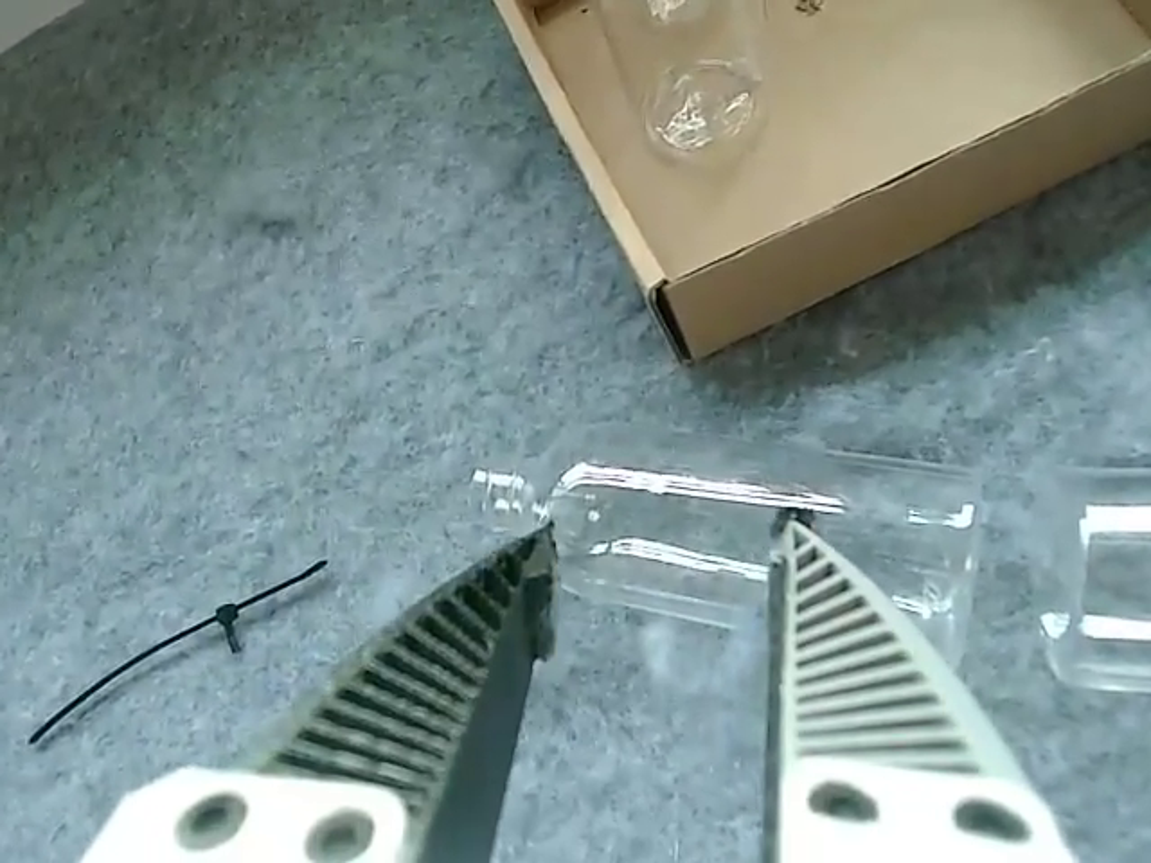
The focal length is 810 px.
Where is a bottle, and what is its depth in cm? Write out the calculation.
Position in the image: (666, 516)
Opposite edges: (473, 491), (974, 568)
Apparent size = sqrt((974 - 473)**2 + (568 - 491)**2) = 507 px
Physical size ~ 12.6 cm
Depth = focal length * physical size / apparent size = 810 * 12.6 / 507 = 20.1 cm
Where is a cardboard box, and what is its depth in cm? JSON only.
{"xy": [925, 115], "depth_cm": 22.0}
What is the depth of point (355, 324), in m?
0.260
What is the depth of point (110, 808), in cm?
22.9
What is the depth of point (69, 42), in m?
0.369
